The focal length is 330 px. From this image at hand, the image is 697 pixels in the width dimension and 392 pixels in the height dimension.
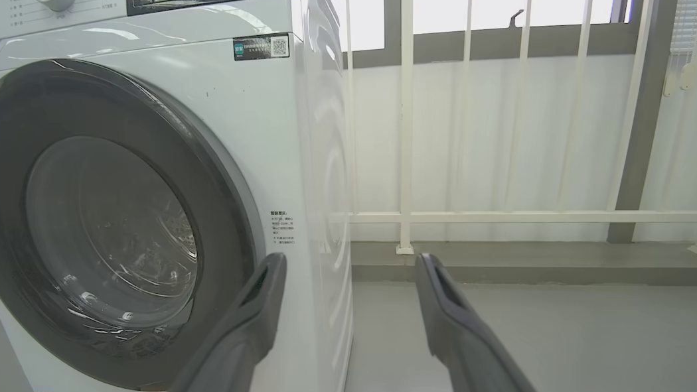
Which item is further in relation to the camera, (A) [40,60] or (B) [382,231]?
(B) [382,231]

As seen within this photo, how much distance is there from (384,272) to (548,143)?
782 millimetres

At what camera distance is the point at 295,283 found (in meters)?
0.447

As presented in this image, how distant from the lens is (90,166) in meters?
0.511

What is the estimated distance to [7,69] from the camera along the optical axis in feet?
1.431

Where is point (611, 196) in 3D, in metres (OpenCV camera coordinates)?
(0.980, 0.000, 1.221)

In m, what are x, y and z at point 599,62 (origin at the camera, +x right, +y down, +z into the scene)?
(0.873, -0.469, 1.151)

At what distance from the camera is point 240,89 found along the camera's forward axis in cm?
39.9

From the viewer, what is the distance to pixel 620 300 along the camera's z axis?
106.7 cm

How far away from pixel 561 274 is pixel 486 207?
0.362 meters

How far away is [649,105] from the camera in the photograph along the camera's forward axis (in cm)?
114.1

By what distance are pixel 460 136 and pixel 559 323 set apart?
70.3 centimetres

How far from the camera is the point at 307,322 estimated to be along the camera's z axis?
0.461 m

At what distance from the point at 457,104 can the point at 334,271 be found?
34.94 inches

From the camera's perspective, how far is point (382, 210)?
1314mm

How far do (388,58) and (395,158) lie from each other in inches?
14.25

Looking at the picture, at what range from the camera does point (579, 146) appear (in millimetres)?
1225

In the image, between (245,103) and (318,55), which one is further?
(318,55)

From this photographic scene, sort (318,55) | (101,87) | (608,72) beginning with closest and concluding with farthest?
(101,87)
(318,55)
(608,72)

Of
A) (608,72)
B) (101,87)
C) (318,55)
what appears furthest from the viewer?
(608,72)

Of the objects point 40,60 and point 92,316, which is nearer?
point 40,60

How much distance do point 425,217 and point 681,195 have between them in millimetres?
927

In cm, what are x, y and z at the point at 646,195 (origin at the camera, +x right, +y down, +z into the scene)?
(113.3, -0.3, 123.7)
